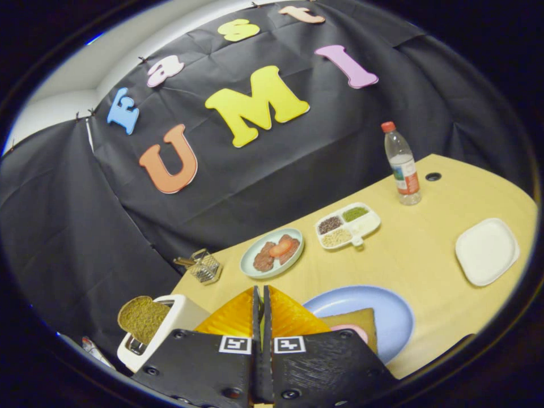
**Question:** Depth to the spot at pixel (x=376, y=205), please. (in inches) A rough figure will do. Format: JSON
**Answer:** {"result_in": 19}

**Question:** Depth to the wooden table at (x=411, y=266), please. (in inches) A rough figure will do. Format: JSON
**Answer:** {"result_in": 9}

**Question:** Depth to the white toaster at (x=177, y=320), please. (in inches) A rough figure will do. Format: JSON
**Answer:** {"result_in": 7}

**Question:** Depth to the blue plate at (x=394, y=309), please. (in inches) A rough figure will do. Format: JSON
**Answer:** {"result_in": 7}

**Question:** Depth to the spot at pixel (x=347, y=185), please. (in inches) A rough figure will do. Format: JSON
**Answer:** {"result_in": 29}

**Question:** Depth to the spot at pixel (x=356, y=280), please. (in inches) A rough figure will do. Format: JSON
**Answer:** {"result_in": 11}

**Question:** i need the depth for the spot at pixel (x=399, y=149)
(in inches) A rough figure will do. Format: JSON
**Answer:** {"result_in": 13}

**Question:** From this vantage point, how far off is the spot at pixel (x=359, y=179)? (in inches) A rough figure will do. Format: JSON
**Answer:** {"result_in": 29}

